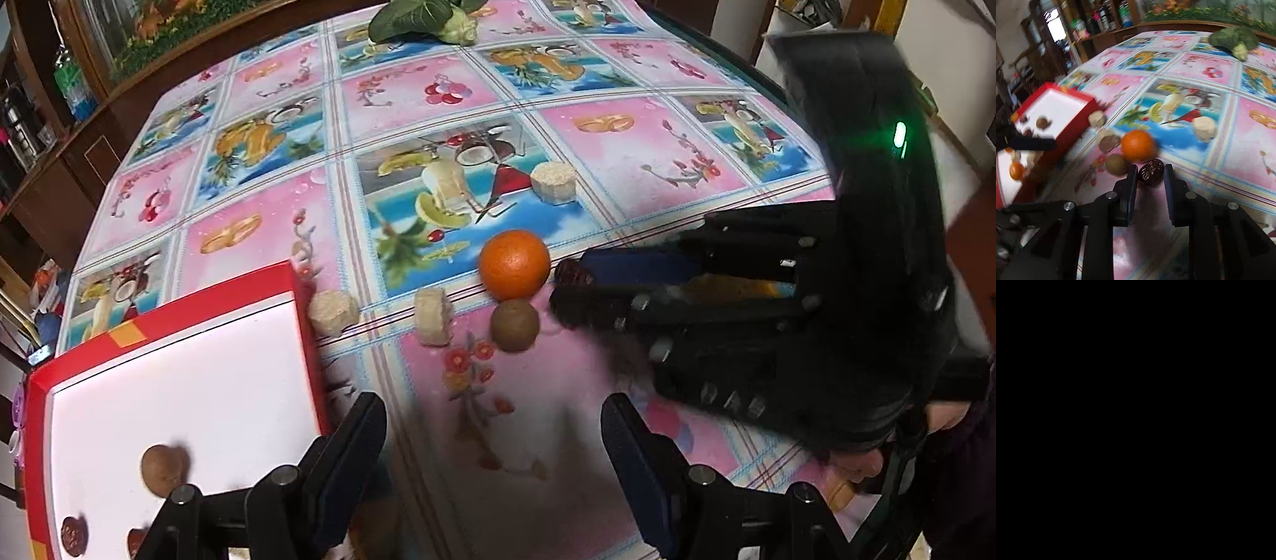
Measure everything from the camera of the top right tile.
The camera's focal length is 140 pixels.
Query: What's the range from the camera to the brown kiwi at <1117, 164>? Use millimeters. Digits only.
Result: 129
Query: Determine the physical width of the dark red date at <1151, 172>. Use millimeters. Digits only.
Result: 27
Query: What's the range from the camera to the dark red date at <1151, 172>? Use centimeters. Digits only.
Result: 12.1
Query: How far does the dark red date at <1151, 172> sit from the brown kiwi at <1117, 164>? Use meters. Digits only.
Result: 0.034
